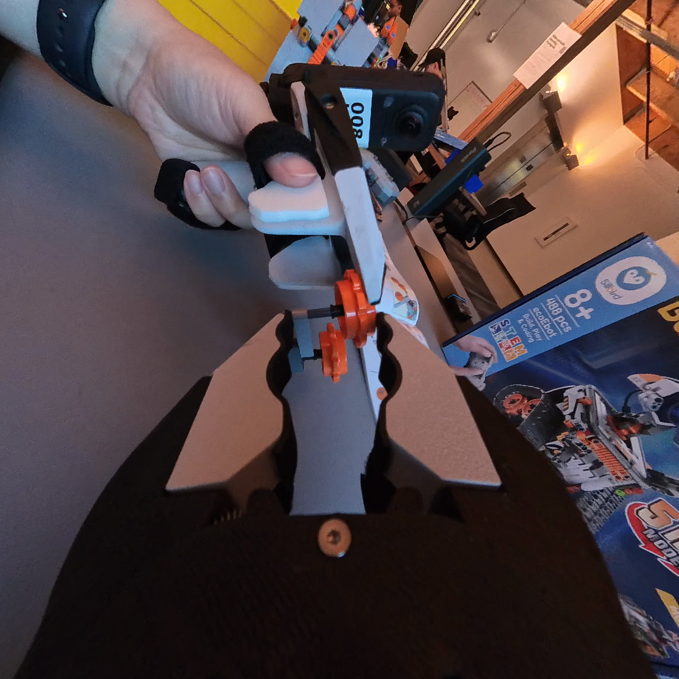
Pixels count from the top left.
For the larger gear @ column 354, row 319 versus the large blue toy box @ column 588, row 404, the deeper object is the large blue toy box.
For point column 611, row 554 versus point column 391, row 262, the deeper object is point column 391, row 262.
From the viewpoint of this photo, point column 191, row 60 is 145 mm away.
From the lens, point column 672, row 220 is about 4976 mm away.
